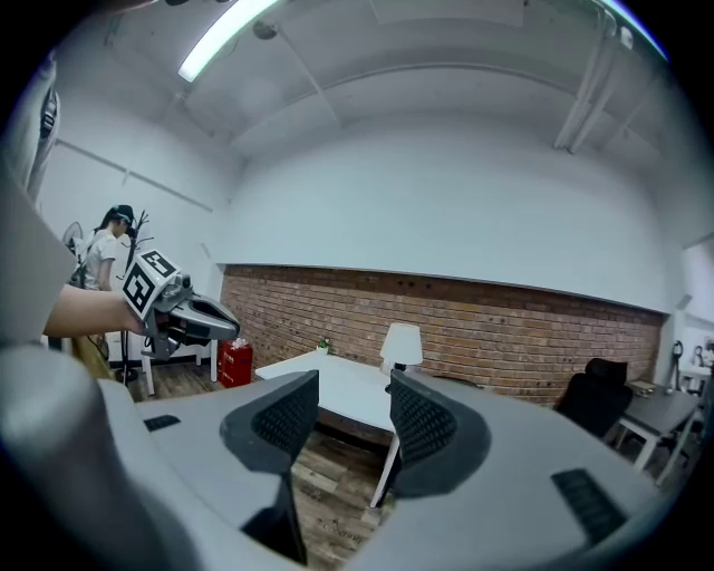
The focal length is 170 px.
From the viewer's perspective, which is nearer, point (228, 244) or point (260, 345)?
point (260, 345)

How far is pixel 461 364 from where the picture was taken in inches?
37.29

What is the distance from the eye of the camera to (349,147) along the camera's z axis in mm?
1341

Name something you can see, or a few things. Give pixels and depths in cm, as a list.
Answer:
- lamp [399, 345]: 75.3 cm
- table [324, 385]: 79.0 cm

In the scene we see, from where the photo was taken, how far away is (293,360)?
1.029m

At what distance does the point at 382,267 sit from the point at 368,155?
1032 millimetres

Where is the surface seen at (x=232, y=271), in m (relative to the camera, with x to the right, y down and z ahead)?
(-1.631, -0.202, 1.911)

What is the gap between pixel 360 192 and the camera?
4.008 feet

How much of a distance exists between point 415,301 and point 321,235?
864 millimetres

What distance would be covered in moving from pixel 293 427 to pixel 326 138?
222.6 centimetres

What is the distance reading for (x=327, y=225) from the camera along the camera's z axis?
4.214ft

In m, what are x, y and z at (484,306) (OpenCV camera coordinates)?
(0.833, 0.125, 0.948)

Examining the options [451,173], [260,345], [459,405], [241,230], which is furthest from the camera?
[241,230]

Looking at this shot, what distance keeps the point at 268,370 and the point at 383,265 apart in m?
0.931

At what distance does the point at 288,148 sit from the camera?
1.695m

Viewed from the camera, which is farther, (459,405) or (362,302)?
(362,302)

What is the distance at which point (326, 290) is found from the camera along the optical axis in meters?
1.366

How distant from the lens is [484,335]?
0.923 meters
